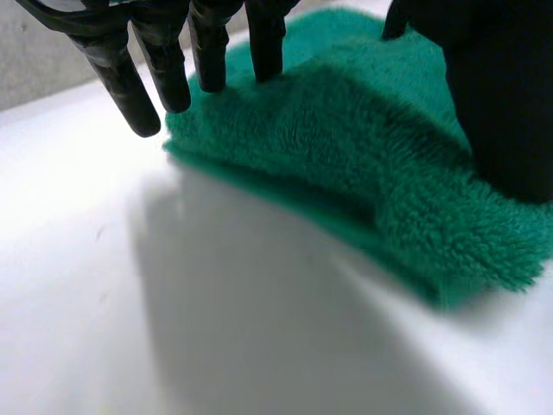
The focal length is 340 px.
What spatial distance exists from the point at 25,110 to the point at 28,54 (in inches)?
3.69

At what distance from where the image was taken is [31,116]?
488mm

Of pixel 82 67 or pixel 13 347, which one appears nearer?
pixel 13 347

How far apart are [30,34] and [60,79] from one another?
0.228ft

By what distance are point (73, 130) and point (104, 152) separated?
0.087 metres

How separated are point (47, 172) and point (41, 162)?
0.028m

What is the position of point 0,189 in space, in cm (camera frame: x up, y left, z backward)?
(2.1, 28.6, -34.8)

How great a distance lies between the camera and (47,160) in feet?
1.262

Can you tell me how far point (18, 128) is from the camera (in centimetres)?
46.1

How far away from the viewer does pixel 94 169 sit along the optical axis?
36.2 centimetres

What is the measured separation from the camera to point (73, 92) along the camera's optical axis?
53.6 centimetres

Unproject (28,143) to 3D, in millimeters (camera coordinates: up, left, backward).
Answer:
(85, 314, -423)

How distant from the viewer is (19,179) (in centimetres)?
36.0

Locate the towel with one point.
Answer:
(364,146)

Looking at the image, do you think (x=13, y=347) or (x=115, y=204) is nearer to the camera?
(x=13, y=347)

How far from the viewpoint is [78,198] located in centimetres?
32.8

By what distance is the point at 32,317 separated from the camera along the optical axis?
23.8 centimetres
